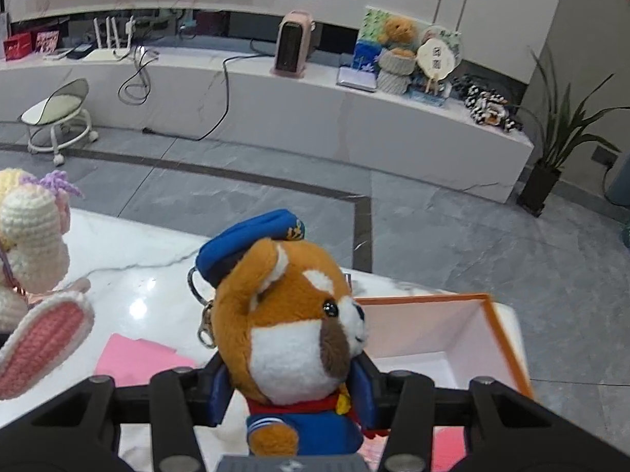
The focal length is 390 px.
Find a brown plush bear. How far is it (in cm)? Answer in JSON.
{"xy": [287, 320], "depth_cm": 11.3}
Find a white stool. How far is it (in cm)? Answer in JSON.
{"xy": [62, 109], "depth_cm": 120.5}
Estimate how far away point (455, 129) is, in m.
1.291
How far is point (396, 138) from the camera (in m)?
1.363
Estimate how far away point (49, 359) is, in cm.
14.9
